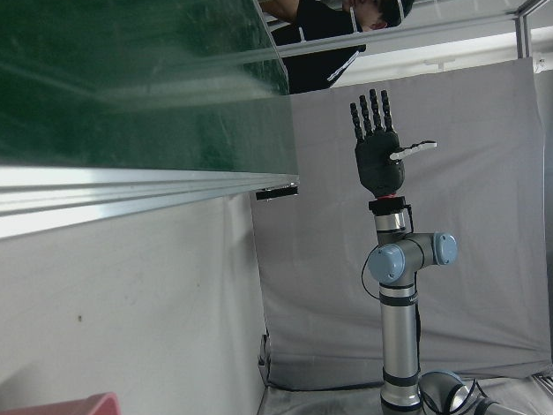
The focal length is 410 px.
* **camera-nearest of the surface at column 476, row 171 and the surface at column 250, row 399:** The surface at column 250, row 399
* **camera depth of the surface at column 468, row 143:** 4 ft
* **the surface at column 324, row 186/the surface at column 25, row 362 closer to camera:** The surface at column 25, row 362
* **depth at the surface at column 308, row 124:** 4 ft
